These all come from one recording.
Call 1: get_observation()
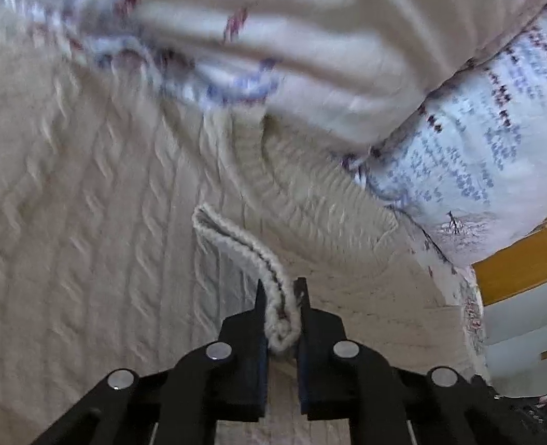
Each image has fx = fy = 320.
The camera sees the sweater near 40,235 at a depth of 93 millimeters.
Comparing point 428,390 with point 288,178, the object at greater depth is point 288,178.
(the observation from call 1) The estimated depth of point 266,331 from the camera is 97 millimeters.
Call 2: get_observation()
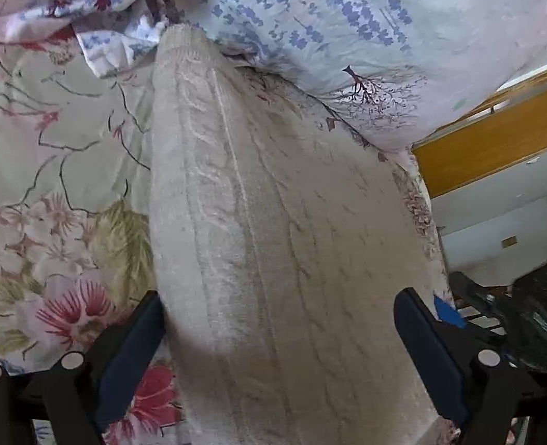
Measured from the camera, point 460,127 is 1401 millimeters away.
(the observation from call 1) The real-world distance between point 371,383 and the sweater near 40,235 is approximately 115 millimeters.
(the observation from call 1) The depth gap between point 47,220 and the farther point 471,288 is 477 millimeters.
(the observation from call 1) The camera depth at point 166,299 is 123 millimeters.
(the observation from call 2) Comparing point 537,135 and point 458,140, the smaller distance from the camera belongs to point 537,135.
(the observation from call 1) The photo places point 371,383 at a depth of 65 millimeters.
